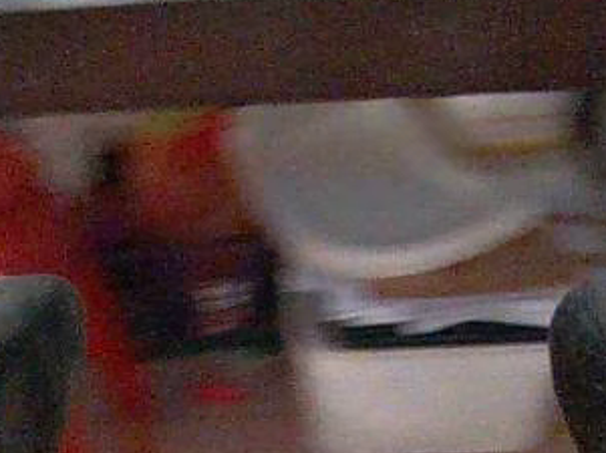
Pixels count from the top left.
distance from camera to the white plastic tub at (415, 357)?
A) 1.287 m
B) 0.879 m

B

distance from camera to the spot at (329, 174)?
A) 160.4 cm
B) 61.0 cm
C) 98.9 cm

C

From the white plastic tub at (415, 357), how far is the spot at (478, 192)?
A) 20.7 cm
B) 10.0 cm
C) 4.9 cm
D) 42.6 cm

A

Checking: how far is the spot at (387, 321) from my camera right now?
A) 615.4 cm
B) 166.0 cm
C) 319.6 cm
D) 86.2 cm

D

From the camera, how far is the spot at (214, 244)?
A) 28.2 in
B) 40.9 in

B

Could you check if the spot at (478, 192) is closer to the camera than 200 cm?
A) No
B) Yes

B

